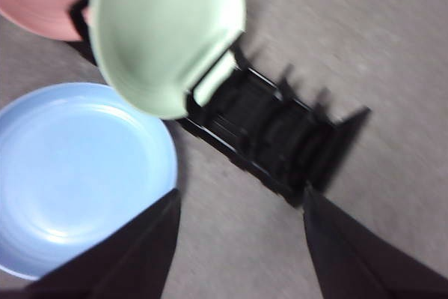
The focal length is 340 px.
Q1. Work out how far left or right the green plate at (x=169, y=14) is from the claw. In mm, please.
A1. Left 78 mm

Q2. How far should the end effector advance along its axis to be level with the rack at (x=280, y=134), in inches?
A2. Roughly 10.8 in

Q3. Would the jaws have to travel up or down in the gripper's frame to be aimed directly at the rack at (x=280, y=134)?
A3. Down

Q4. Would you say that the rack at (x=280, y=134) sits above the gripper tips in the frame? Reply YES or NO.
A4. YES

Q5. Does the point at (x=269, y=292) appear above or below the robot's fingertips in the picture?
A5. Below

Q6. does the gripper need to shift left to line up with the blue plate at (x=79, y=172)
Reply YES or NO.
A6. YES

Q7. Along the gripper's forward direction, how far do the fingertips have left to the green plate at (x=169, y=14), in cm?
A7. Roughly 27.7 cm

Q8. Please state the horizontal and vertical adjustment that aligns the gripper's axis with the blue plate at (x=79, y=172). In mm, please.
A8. Left 173 mm, then down 113 mm

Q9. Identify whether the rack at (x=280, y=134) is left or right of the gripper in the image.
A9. Right

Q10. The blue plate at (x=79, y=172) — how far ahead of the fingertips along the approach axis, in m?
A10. Roughly 0.213 m

